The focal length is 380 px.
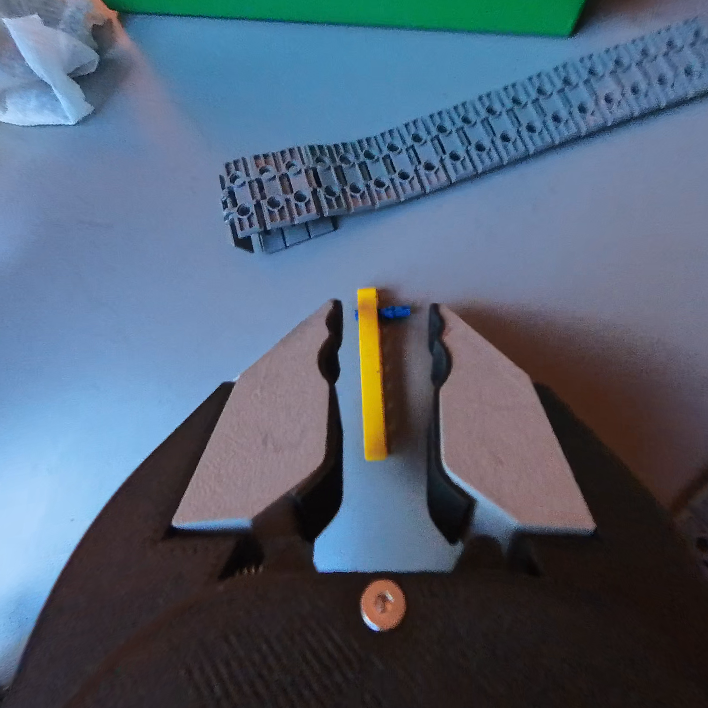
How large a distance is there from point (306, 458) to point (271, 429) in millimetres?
12

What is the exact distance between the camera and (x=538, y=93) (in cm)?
16.2

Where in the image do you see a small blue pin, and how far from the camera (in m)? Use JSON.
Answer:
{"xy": [397, 311], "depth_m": 0.158}

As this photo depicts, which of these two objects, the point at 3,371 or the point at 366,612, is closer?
the point at 366,612

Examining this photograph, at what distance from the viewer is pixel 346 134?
18.6cm

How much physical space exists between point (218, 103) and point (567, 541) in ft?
0.81

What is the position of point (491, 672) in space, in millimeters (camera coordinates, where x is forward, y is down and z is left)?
(44, 37, -16)

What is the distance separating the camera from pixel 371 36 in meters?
0.20

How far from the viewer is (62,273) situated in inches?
7.95

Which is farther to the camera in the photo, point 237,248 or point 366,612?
point 237,248

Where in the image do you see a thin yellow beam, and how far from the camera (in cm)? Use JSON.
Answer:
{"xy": [372, 378], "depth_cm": 15.2}

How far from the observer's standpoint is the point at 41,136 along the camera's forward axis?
224 mm

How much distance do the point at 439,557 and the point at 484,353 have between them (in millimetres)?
86

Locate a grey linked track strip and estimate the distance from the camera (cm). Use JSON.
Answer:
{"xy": [473, 140], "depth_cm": 16.4}

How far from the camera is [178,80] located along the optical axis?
214 mm

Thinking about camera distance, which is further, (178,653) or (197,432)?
(197,432)

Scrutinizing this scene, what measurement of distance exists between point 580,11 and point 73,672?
0.865 ft

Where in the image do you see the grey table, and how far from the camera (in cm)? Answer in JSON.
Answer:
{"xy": [84, 281], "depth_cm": 19.8}

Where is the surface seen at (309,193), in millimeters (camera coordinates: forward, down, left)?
(163, -70, 19)

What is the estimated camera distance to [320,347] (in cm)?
10.6

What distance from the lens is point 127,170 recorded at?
20.8cm
